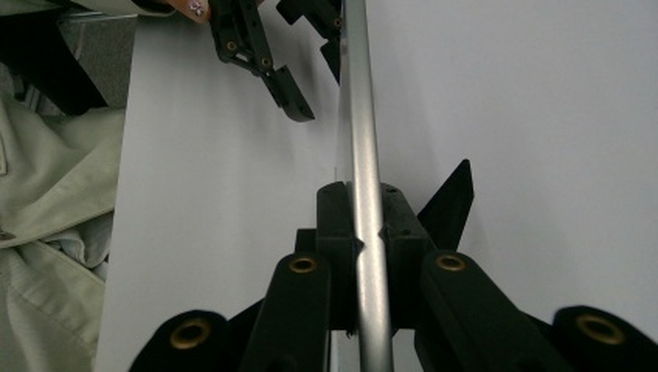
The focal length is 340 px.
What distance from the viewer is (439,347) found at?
6.6 cm

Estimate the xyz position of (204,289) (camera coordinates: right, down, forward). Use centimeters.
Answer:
(-8.7, 7.2, 23.6)

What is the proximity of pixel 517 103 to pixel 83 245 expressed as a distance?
371 millimetres

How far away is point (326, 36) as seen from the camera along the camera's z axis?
242mm

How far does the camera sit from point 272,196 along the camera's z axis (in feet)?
0.838

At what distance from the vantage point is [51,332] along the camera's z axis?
10.01 inches

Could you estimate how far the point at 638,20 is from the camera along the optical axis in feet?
0.937

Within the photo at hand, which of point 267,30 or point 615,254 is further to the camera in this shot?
point 267,30

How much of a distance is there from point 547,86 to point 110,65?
1.370m

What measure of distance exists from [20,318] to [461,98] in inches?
14.87

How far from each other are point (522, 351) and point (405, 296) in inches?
1.25

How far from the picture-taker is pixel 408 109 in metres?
0.272

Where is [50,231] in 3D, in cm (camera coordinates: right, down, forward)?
(-21.6, 3.5, 26.0)

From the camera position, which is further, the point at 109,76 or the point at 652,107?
the point at 109,76

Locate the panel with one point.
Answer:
(360, 117)

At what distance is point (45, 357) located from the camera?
24.9 centimetres

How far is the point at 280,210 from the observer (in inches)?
9.90
